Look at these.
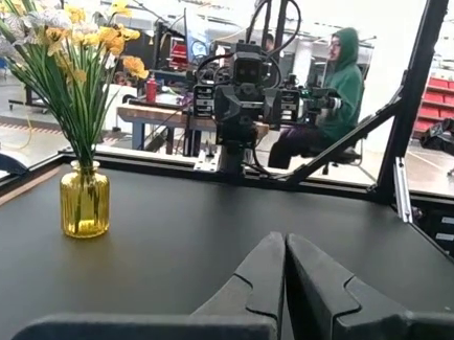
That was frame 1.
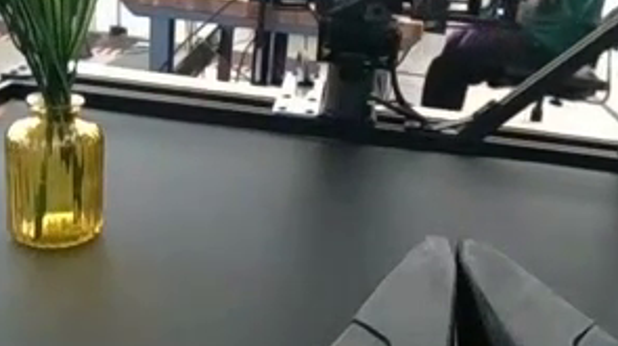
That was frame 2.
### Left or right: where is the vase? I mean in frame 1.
Left.

